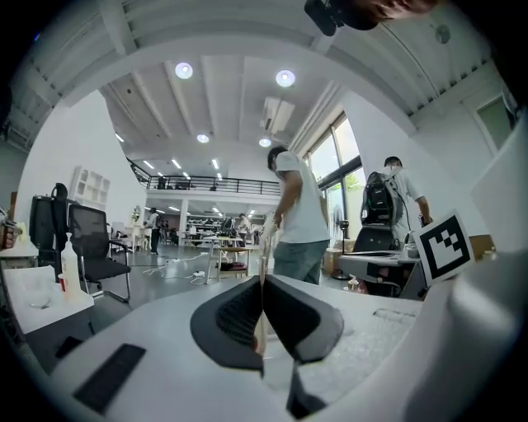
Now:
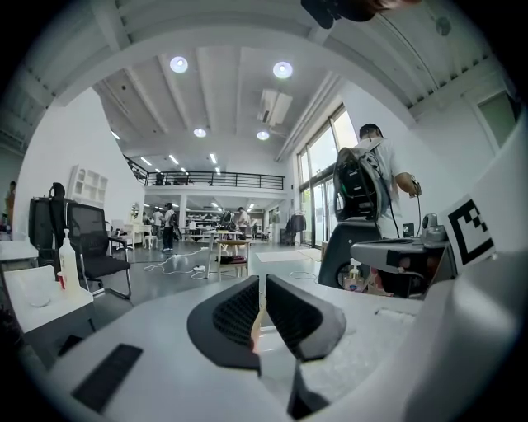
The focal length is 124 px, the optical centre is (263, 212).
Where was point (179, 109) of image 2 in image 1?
[183, 114]
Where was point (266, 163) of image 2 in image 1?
[268, 170]
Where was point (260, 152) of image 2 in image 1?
[261, 159]
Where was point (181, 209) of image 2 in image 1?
[182, 214]
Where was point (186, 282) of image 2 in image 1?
[186, 287]
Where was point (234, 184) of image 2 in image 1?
[236, 189]
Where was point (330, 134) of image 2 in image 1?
[331, 142]
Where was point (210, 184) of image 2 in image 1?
[212, 189]
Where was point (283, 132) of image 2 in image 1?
[285, 139]
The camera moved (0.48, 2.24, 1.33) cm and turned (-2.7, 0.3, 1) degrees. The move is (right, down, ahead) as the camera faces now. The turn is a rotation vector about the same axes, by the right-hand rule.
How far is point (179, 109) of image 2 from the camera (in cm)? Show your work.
Same point in image 1: (183, 114)
Lens distortion: too large to triangulate
Estimated depth ≈ 393.4 cm
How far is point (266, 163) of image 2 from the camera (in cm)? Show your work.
Same point in image 1: (268, 170)
Lens distortion: small
With the camera's turn undone = (268, 170) rotated by (2.7, -0.3, -1) degrees = (267, 163)
Shift in x = 267 − 266 = 1 px, too small to triangulate
Estimated depth ≈ 635.3 cm
